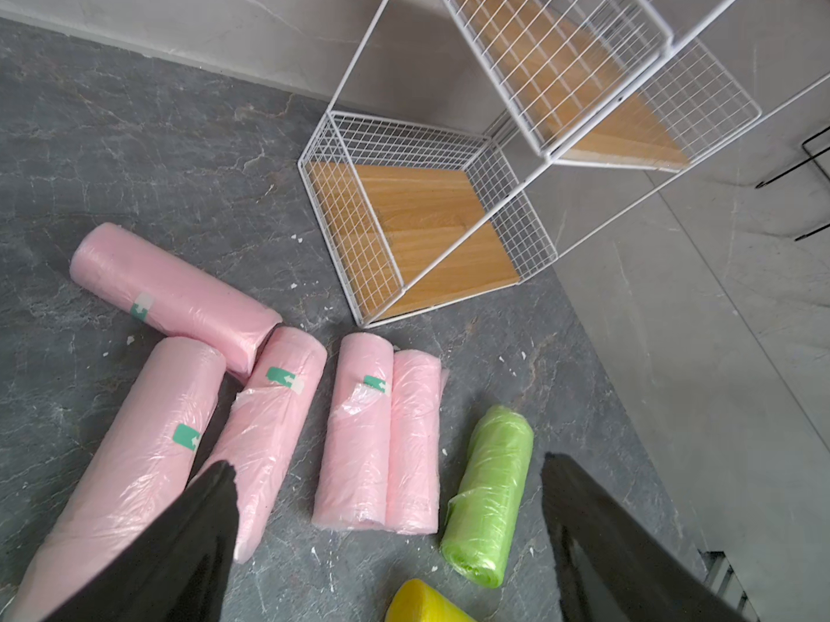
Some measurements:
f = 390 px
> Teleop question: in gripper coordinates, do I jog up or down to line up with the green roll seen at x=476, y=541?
down
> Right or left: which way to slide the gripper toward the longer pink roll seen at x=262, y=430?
left
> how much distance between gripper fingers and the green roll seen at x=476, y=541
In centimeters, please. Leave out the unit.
26.9
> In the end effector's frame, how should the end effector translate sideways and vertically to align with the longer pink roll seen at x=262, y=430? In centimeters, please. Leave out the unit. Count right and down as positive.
[-8.4, 11.8]
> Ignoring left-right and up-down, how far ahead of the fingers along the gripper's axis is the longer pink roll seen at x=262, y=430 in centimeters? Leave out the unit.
11.9
